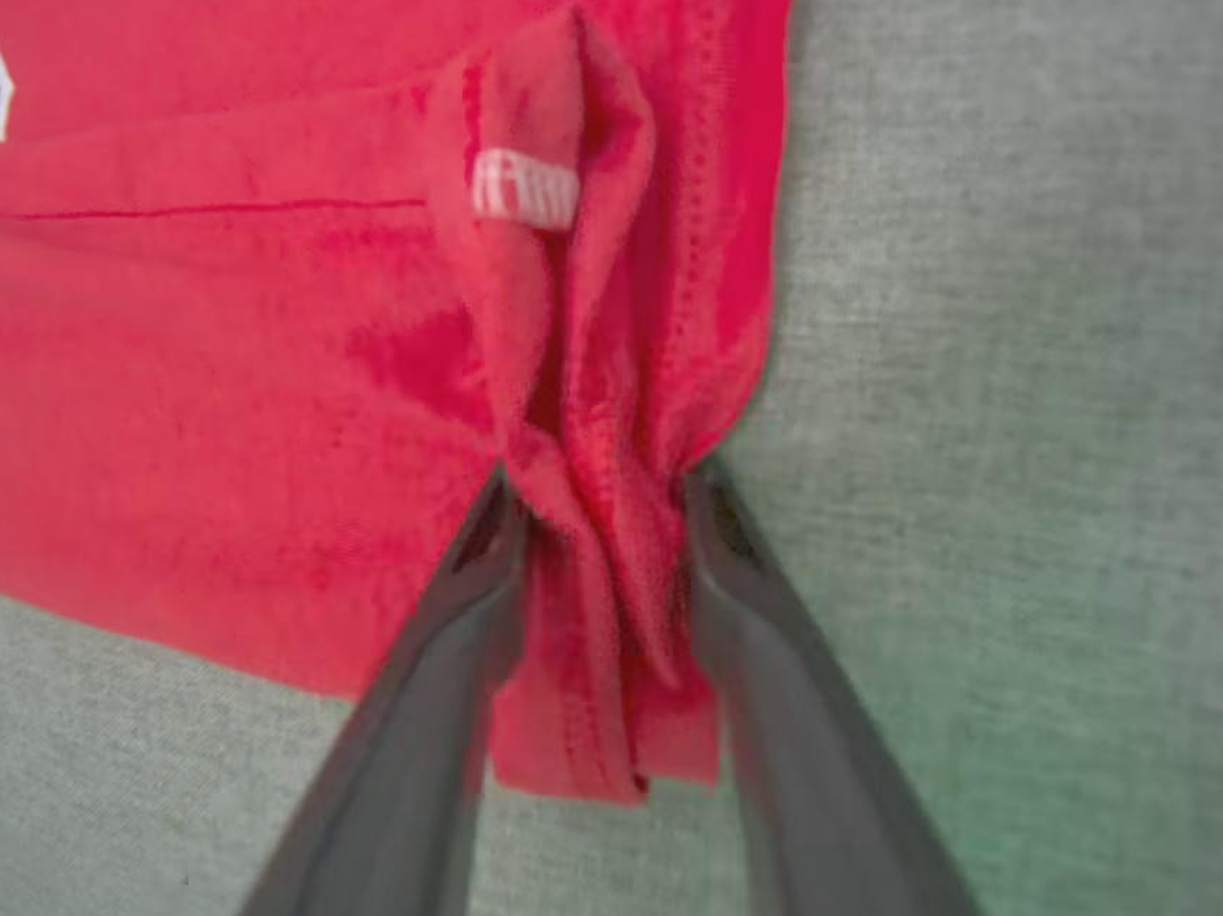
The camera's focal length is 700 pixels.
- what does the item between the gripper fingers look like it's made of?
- It looks like soft woven or knit fabric.
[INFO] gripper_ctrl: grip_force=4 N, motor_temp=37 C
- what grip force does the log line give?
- The log gives a grip force of 4 N.
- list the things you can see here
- A red garment with a small white patch, two dark gripper fingers, and a grey-green surface underneath.
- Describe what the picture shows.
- Two dark gripper fingers are closed around a bunched-up part of a red garment lying on a grey-green surface.
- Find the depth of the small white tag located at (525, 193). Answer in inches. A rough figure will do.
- 3 in
